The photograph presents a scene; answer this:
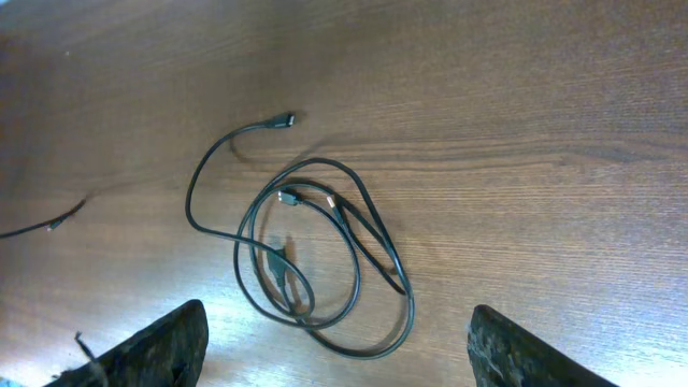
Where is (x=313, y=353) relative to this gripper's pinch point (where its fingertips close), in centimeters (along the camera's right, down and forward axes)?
(-3.1, 14.8, 30.2)

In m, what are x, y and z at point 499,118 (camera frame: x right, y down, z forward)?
(0.142, -0.067, 0.312)

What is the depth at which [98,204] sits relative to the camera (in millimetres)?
585

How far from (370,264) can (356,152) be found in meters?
0.120

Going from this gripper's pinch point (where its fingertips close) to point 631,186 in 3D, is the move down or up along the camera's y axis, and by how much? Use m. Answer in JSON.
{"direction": "up", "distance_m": 0.040}

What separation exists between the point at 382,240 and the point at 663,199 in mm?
229

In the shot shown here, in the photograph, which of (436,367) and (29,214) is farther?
(29,214)

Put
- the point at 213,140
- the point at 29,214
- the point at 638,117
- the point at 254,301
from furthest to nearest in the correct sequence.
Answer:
1. the point at 29,214
2. the point at 213,140
3. the point at 254,301
4. the point at 638,117

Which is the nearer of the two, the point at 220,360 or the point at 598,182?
the point at 598,182

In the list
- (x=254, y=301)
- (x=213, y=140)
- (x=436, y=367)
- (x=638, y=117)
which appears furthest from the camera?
(x=213, y=140)

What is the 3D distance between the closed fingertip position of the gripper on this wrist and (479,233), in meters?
0.258

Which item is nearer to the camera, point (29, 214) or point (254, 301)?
point (254, 301)

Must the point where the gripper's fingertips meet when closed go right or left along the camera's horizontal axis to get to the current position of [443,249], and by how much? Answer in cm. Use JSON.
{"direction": "right", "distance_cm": 9.8}

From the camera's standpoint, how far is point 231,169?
45.3cm

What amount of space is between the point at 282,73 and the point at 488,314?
0.391 metres

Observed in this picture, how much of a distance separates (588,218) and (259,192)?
13.32 inches

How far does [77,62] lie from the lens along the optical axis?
619 millimetres

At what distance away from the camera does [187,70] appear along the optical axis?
0.493 m

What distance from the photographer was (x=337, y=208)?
381 mm

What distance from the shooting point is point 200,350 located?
0.090 meters

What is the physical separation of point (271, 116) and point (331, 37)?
0.116m

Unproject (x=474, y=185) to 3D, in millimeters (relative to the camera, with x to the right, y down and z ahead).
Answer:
(123, -7, 321)

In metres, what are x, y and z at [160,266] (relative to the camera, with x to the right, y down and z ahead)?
(-0.267, 0.108, 0.514)

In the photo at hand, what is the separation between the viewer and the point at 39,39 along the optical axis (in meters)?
0.681

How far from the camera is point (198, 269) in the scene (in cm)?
47.9

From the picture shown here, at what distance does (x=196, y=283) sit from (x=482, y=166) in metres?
0.396

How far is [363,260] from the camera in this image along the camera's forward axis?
14.55 inches
